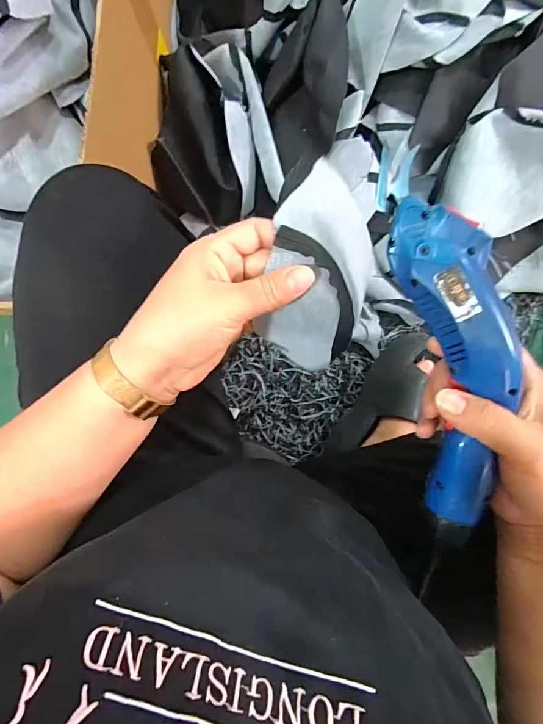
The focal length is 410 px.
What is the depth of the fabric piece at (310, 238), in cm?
28.6
